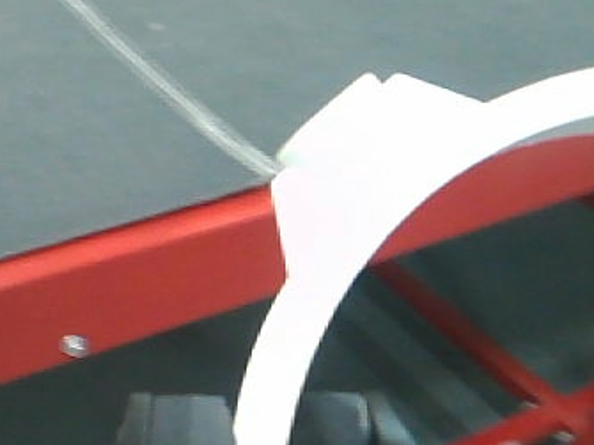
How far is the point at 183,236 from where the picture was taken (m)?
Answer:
0.667 meters
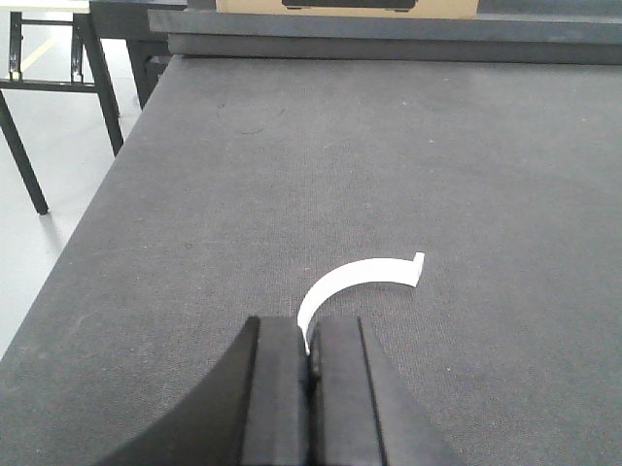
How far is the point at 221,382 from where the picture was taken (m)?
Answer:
0.086 meters
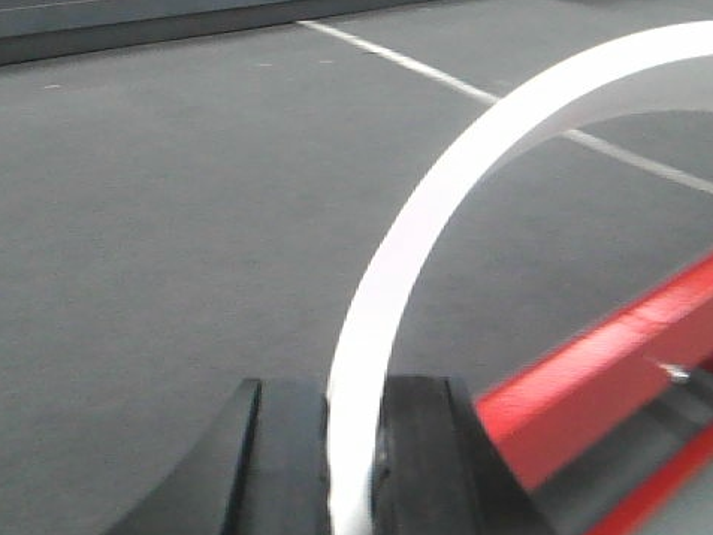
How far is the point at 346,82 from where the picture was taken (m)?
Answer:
1.069 meters
